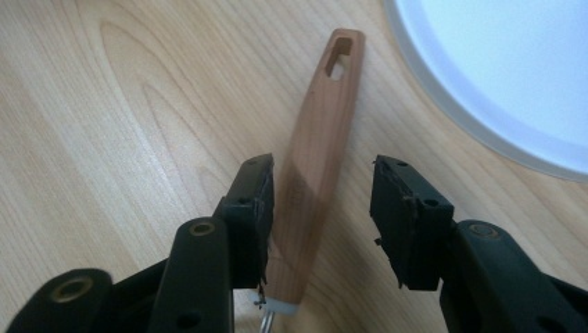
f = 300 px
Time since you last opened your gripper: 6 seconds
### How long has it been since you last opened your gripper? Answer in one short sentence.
It has been 6 seconds since I last opened my gripper.

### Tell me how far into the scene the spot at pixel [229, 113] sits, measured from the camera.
14.3 cm

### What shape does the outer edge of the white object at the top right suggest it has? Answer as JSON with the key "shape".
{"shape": "round"}

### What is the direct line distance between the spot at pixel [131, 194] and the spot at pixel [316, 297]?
9.6 cm

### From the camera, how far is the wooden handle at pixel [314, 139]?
12.2 cm

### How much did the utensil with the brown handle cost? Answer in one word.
Unknown

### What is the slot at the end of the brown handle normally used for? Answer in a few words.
hanging the utensil up

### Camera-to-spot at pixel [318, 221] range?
12.0 cm

